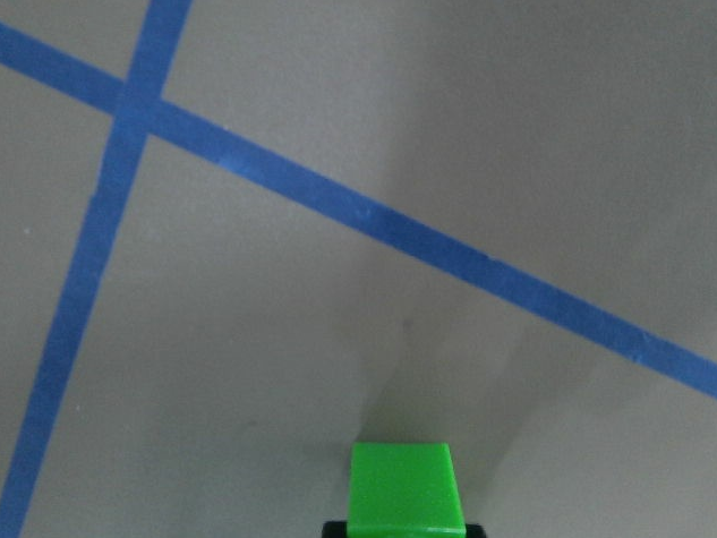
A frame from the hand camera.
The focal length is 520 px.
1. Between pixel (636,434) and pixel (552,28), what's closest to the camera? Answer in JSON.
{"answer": "pixel (552,28)"}
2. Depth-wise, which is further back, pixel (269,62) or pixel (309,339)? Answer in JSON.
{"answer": "pixel (309,339)"}
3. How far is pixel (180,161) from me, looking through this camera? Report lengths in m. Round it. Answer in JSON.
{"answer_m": 0.15}
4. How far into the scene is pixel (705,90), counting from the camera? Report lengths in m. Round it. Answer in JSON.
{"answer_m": 0.14}
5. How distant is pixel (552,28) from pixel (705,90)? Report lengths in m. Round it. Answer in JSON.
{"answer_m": 0.04}
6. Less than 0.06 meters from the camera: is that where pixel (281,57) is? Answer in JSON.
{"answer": false}
